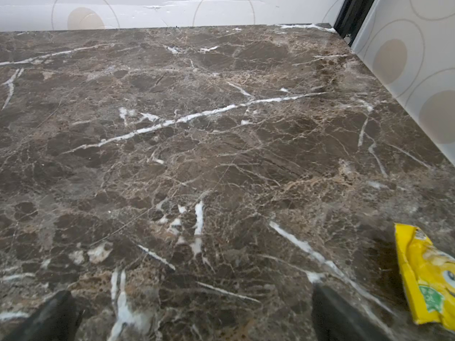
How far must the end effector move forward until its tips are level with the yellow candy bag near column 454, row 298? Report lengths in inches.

1.0 inches more.

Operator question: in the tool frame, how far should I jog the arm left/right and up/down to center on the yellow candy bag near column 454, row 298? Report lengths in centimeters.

Move 14.2 centimeters right and 3.4 centimeters down.

